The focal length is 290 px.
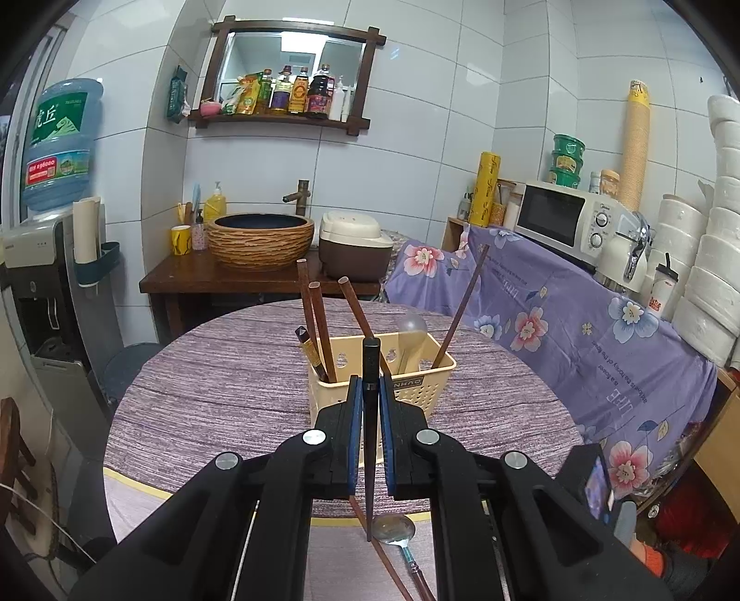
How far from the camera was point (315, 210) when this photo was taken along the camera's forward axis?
3.906 ft

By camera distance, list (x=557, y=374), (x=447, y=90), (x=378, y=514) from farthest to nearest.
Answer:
(x=447, y=90)
(x=557, y=374)
(x=378, y=514)

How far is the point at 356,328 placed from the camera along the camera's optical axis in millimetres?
623

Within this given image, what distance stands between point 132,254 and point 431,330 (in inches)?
37.19

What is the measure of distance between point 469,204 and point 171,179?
1.35 metres

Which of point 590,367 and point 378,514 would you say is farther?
point 590,367

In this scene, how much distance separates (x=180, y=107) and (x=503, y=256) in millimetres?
1325

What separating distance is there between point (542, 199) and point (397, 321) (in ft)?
2.63

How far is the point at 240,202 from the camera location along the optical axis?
106.7 centimetres

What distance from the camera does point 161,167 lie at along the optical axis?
2.273 ft

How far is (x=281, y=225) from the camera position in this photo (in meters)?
1.05

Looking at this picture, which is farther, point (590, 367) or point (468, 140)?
point (468, 140)

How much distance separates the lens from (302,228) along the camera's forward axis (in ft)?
2.80

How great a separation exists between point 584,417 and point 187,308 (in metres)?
1.28

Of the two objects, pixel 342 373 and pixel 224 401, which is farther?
pixel 224 401

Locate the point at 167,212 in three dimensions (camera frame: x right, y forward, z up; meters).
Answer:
(-0.773, 0.829, 0.371)

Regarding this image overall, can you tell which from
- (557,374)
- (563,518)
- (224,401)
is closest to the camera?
(563,518)

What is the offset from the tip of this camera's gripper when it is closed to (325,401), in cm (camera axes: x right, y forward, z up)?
(-4.0, 10.7, -4.5)

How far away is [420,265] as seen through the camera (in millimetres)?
922

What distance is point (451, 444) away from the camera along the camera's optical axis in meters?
0.07

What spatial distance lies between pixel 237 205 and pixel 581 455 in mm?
1307

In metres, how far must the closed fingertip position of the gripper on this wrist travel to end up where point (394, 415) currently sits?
0.04

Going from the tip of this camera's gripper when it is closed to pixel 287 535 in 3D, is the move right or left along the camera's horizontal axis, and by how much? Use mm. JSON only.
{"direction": "left", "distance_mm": 17}

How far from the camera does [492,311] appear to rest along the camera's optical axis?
104.2cm

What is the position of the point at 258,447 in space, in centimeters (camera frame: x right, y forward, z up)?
(-14.4, 31.1, -17.5)

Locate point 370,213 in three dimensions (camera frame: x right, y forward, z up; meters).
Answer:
(-0.002, 1.271, 0.450)

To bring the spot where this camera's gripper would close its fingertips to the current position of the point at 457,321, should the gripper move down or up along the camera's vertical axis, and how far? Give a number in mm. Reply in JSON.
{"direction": "up", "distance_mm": 23}
